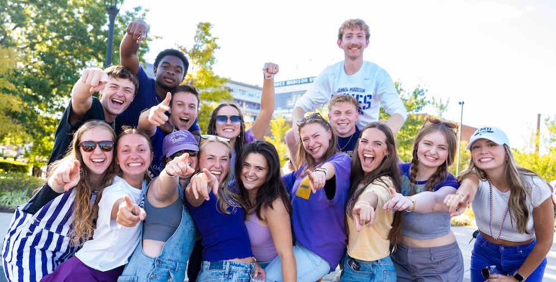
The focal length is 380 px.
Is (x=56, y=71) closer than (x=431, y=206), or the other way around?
(x=431, y=206)

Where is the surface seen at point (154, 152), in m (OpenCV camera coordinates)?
(-1.26, 0.12, 3.89)

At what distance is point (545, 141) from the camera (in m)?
18.4

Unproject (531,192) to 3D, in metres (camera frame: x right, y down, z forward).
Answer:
(2.25, 0.46, 3.38)

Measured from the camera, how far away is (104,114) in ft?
12.1

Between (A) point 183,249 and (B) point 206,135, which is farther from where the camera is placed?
(B) point 206,135

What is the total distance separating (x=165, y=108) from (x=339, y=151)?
1683 millimetres

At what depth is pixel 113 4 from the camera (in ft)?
27.6

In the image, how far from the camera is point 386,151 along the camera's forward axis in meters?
3.39

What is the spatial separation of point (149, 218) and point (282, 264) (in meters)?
1.11

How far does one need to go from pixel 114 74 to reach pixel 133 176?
3.92 feet

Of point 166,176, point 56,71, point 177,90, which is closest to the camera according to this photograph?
point 166,176

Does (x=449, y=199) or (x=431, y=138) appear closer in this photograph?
(x=449, y=199)

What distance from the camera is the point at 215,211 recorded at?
3.03m

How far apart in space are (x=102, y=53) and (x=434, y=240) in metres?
17.6

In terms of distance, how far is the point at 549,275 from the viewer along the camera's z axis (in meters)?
6.33

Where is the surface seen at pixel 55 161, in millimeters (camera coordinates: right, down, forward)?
(-1965, 178, 3369)

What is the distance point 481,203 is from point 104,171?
3363mm

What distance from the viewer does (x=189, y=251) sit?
312 centimetres

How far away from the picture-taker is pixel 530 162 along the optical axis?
16.5 metres

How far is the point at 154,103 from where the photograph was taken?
4.32 metres

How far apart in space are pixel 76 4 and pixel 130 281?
18271 mm

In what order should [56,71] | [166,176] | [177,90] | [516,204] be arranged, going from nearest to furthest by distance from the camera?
1. [166,176]
2. [516,204]
3. [177,90]
4. [56,71]
